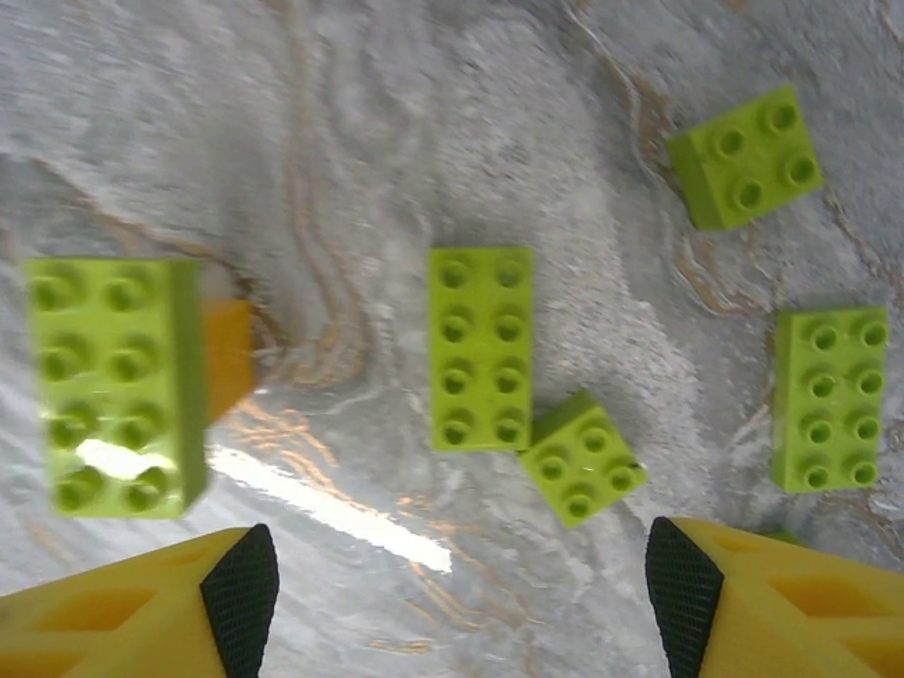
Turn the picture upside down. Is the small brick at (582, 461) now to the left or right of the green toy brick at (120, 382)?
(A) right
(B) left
B
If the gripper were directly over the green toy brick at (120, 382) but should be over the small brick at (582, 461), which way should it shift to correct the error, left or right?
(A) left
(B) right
B
